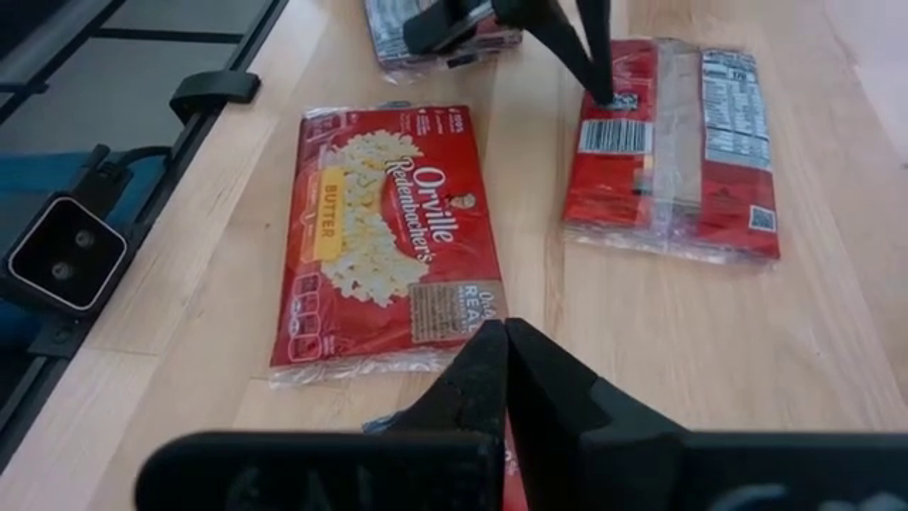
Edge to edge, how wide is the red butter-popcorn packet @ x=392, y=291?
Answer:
4.0 inches
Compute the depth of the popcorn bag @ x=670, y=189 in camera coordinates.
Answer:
9.6 inches
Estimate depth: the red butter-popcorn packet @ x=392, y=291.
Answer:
8.3 inches
